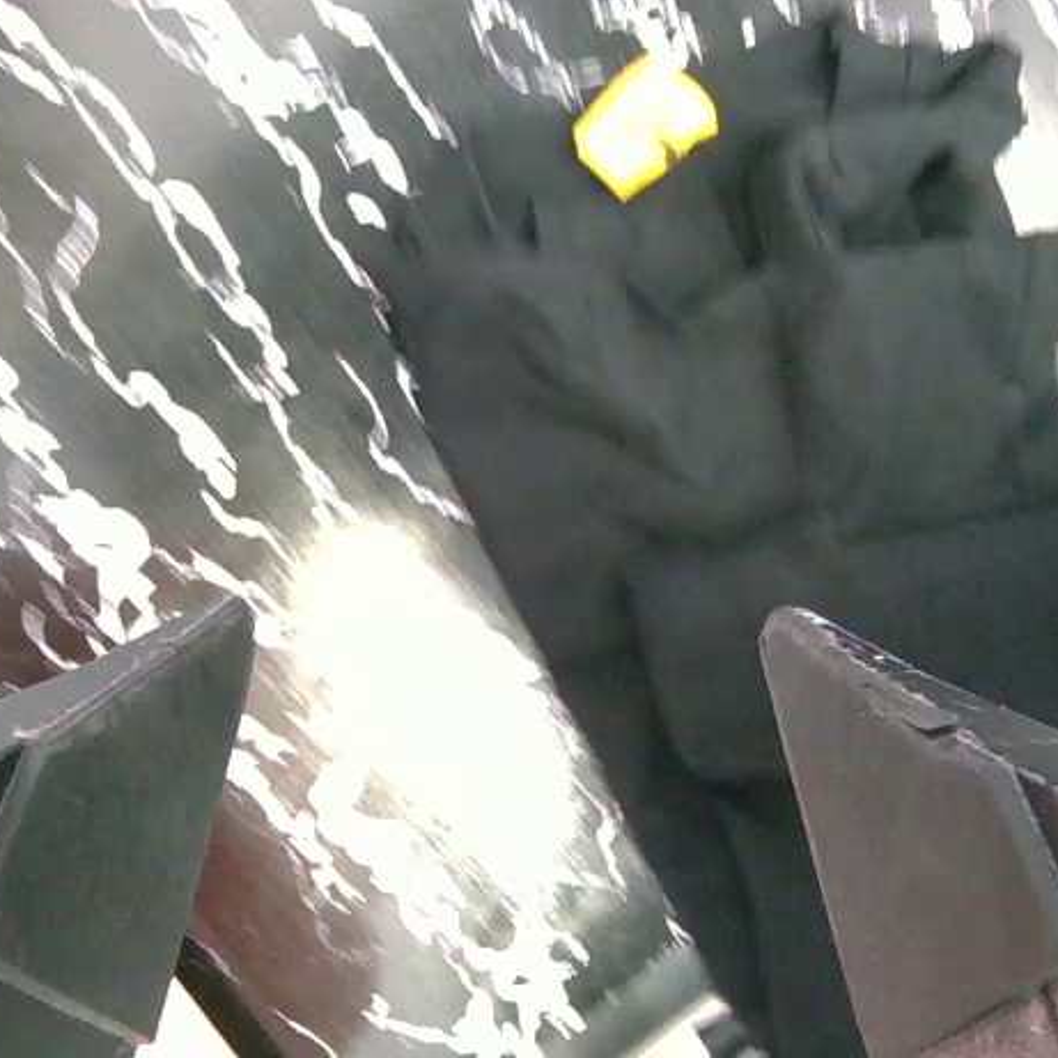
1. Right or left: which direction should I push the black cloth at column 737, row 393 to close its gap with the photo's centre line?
left
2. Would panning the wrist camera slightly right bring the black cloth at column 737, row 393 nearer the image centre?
yes
